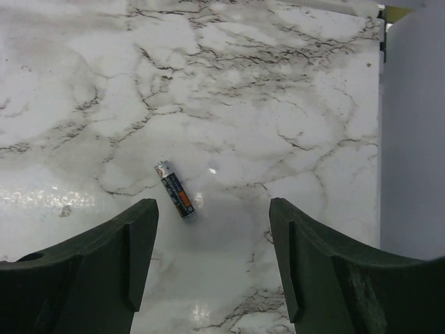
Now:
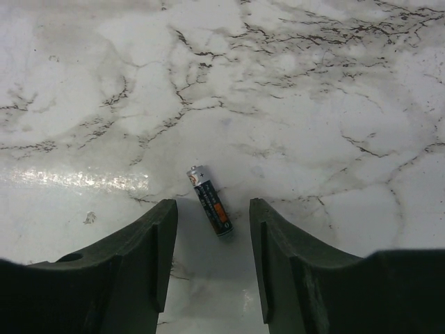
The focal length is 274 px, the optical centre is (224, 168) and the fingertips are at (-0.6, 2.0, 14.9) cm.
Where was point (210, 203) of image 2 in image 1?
[176, 191]
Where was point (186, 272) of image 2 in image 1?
[156, 253]
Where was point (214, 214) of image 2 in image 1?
[179, 200]
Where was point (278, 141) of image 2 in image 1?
[229, 140]
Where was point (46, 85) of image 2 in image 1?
[19, 92]
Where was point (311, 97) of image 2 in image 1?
[253, 105]
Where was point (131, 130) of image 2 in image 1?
[103, 132]
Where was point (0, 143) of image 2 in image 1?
out of view
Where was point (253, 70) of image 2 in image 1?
[206, 82]
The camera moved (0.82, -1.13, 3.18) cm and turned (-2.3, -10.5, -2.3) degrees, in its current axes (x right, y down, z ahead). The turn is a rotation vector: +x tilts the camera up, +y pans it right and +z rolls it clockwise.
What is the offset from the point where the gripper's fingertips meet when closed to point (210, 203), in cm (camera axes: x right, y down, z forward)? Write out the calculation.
Same point in image 1: (176, 191)
Lens distortion: small
With the camera's turn undone = (176, 191) rotated by (2.3, 10.5, 2.3) degrees = (226, 179)
Shift in y = 179 - 203 = -24 px
Pixels from centre = 179 - 168 = 11 px
Depth = (focal length * move down - pixels from centre * move ahead) / shift = (274 * (-1.13) - 11 * 3.18) / (-24) = (-309.62 - 34.98) / (-24) = -344.6 / (-24) = 14.4 cm
Right of the camera = (x - centre x) * depth / focal length = (210 - 224) * 14.4 / 274 = -0.7 cm
Down from the camera = (y - centre y) * depth / focal length = (203 - 168) * 14.4 / 274 = 1.8 cm
Offset = (right, down, depth) - fingertips = (-0.7, 1.8, 14.4) - (-0.6, 2.0, 14.9) = (-0.1, -0.2, -0.5) cm
Between the fingers? yes
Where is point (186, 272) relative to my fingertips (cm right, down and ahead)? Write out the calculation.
Same point in image 1: (156, 253)
Lens distortion: small
With the camera's turn undone = (156, 253) rotated by (2.3, 10.5, 2.3) degrees = (205, 237)
Shift in y = 237 - 272 = -35 px
Pixels from centre = 237 - 168 = 69 px
Depth = (focal length * move down - pixels from centre * move ahead) / shift = (274 * (-1.13) - 69 * 3.18) / (-35) = (-309.62 - 219.42) / (-35) = -529.04 / (-35) = 15.1 cm
Right of the camera = (x - centre x) * depth / focal length = (186 - 224) * 15.1 / 274 = -2.1 cm
Down from the camera = (y - centre y) * depth / focal length = (272 - 168) * 15.1 / 274 = 5.7 cm
Offset = (right, down, depth) - fingertips = (-2.1, 5.7, 15.1) - (-0.6, 2.0, 14.9) = (-1.5, 3.7, 0.2) cm
Between the fingers? no
